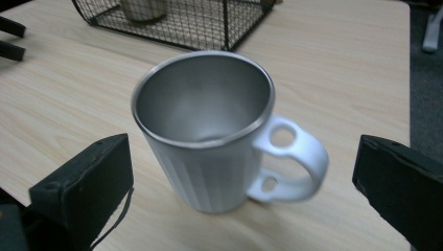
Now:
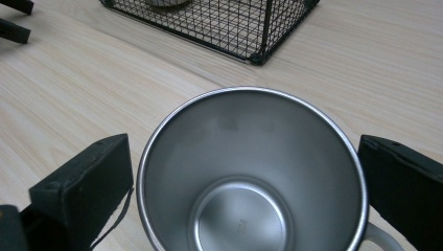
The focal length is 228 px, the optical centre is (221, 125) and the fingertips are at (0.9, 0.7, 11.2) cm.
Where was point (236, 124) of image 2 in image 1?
[201, 85]
